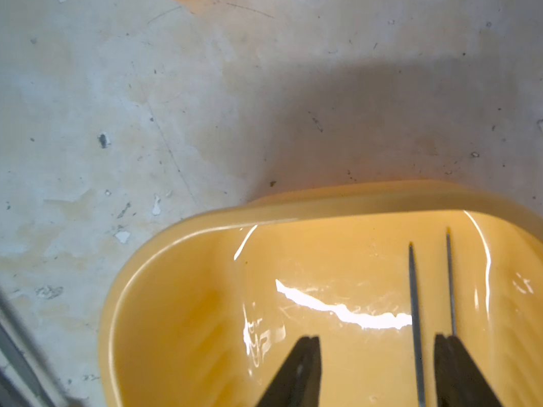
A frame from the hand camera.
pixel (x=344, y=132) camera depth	159 mm.
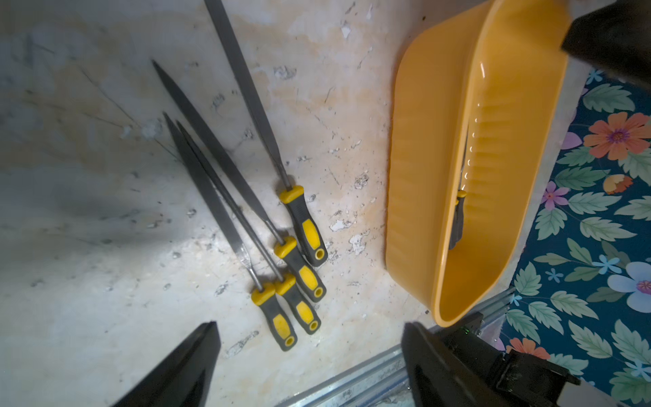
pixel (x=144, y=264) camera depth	124 mm.
